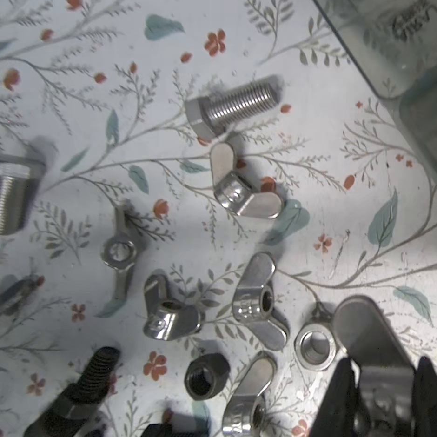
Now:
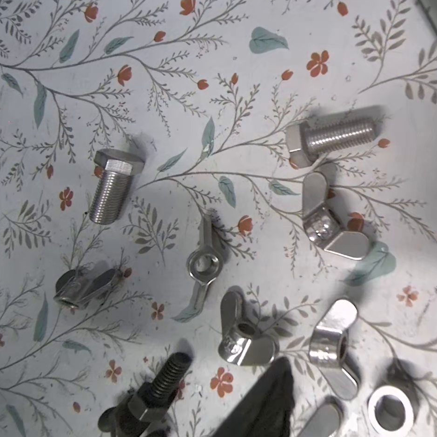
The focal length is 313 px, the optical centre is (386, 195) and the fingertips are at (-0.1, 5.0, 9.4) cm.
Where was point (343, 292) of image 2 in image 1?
[263, 251]
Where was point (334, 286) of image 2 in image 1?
[254, 249]
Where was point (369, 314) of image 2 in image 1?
[290, 267]
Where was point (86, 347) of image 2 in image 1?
[2, 368]
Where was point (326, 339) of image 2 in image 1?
[248, 295]
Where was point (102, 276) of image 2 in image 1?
[10, 289]
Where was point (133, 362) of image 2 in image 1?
[57, 370]
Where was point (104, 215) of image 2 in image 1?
[4, 225]
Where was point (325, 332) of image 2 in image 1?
[247, 290]
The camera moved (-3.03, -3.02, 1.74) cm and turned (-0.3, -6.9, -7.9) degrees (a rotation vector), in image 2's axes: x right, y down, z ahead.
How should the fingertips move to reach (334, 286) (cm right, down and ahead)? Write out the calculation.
Match in image 1: (254, 249)
Lens distortion: small
With the camera's turn undone = (254, 249) rotated by (0.3, 6.9, 7.9) degrees = (291, 230)
Disparity in y = 230 − 286 = -56 px
Pixels from centre = 230 − 195 = 35 px
Depth = (focal length × move down − pixels from centre × move ahead) ÷ disparity = (313 × (-3.02) − 35 × 1.74) ÷ (-56) = (-945.26 − 60.9) ÷ (-56) = -1006.16 ÷ (-56) = 18.0 cm
Right of the camera ≈ -3.0 cm
Down from the camera ≈ 4.9 cm
Offset = (right, down, depth) − fingertips = (-3.0, 4.9, 18.0) − (-0.1, 5.0, 9.4) = (-2.9, -0.1, 8.6) cm
Between the fingers? no
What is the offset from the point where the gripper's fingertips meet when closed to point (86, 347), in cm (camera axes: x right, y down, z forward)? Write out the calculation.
Match in image 1: (2, 368)
Lens distortion: small
With the camera's turn undone = (2, 368) rotated by (0.3, 6.9, 7.9) degrees = (69, 299)
Disparity in y = 299 − 347 = -48 px
Pixels from centre = 299 − 195 = 104 px
Depth = (focal length × move down − pixels from centre × move ahead) ÷ disparity = (313 × (-3.02) − 104 × 1.74) ÷ (-48) = (-945.26 − 180.96) ÷ (-48) = -1126.22 ÷ (-48) = 23.5 cm
Right of the camera ≈ -22.5 cm
Down from the camera ≈ 10.7 cm
Offset = (right, down, depth) − fingertips = (-22.5, 10.7, 23.5) − (-0.1, 5.0, 9.4) = (-22.4, 5.7, 14.1) cm
Between the fingers? no
